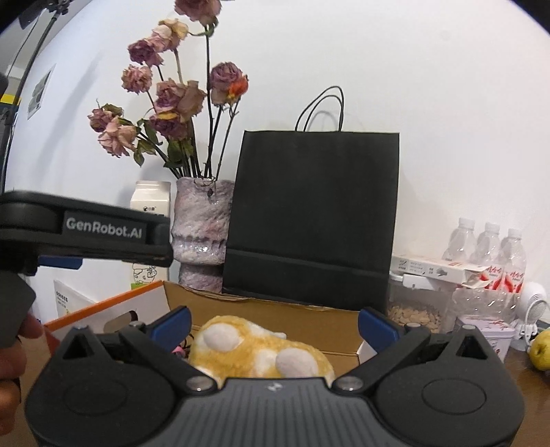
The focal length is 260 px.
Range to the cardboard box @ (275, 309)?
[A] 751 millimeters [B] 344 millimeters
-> [B]
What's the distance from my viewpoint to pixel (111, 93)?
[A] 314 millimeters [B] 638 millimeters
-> [B]
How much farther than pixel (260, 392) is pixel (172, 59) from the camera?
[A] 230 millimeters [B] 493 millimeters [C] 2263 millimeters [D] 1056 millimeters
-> [B]
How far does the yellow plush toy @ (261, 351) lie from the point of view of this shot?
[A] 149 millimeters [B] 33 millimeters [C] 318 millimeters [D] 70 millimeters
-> [A]
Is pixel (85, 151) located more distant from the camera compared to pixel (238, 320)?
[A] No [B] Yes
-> [B]
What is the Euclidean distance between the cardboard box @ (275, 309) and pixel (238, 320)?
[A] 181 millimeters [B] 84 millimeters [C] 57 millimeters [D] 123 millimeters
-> [A]
